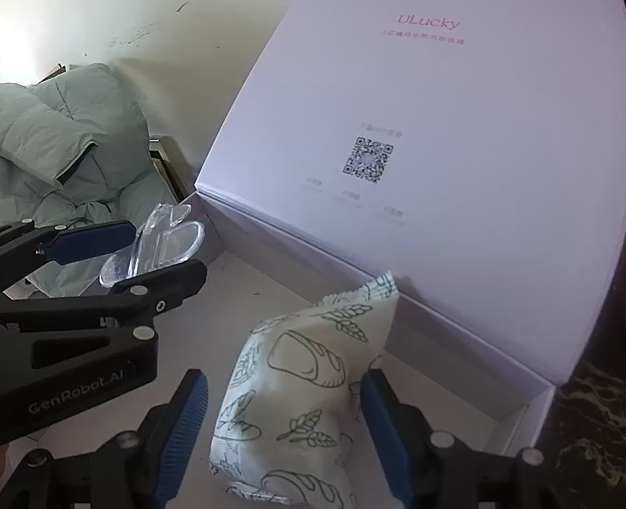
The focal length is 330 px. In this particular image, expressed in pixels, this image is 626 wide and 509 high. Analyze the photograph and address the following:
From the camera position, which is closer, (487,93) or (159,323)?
(487,93)

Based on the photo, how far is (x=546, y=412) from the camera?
0.269 feet

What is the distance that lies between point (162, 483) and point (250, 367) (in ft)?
0.218

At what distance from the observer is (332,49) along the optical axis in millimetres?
162

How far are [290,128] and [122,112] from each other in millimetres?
605

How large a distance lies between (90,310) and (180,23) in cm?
53.4

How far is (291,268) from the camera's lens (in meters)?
0.182

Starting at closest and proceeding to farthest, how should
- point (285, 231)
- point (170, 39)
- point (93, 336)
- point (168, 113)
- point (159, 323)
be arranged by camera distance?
point (93, 336) → point (285, 231) → point (159, 323) → point (170, 39) → point (168, 113)

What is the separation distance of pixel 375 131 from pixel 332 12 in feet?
0.344

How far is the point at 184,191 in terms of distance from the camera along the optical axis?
2.681 feet

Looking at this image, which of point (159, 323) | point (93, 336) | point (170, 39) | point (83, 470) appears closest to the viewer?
point (83, 470)

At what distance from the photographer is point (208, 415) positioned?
157 millimetres

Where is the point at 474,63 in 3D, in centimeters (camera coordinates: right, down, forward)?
(7.5, -8.9, 11.9)

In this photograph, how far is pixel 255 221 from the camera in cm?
17.2

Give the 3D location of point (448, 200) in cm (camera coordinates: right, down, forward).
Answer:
(5.3, -2.2, 11.9)

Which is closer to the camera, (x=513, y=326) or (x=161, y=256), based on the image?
(x=513, y=326)

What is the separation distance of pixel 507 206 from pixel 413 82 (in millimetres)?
72

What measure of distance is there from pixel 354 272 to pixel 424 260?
0.032 meters

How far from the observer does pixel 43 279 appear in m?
0.450

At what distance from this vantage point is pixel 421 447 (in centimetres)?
6.5

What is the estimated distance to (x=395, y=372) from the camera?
15.8 cm

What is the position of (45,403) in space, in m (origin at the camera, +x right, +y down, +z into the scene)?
(-0.073, 0.039, 0.060)
